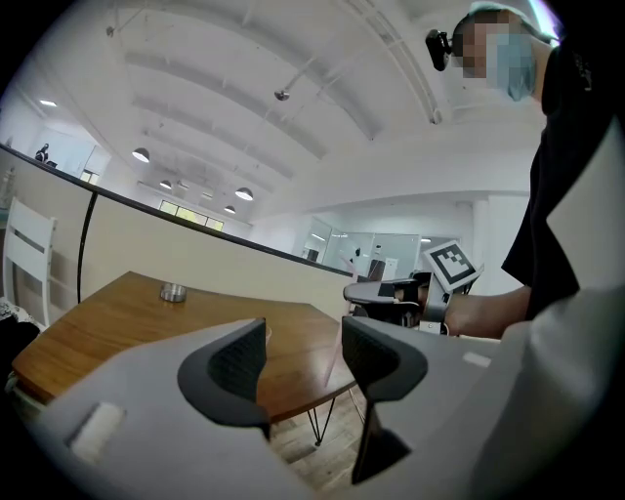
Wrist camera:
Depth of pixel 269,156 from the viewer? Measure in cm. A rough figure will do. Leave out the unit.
379
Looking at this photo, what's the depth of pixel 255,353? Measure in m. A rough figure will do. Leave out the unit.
0.09
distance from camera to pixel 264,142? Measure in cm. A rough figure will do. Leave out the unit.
326
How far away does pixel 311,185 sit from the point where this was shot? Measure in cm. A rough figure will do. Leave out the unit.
366
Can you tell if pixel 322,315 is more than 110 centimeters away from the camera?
no
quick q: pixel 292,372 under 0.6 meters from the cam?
yes
